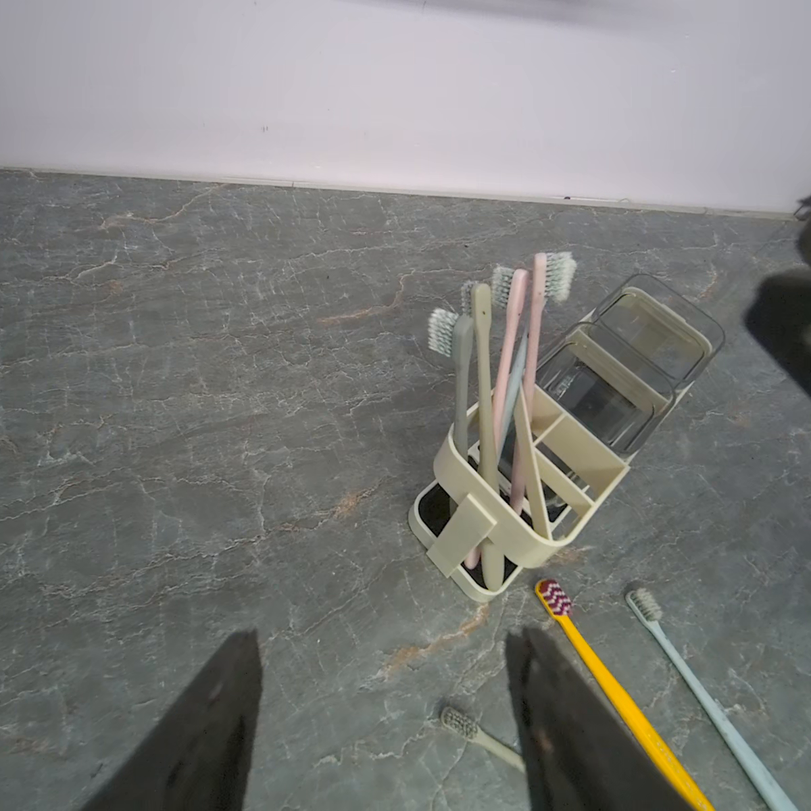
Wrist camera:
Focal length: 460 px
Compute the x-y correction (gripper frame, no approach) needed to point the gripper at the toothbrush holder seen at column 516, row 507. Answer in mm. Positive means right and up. +75, -71
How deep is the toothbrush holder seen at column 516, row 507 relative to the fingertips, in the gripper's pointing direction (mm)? 132
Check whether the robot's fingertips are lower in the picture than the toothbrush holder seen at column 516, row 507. yes
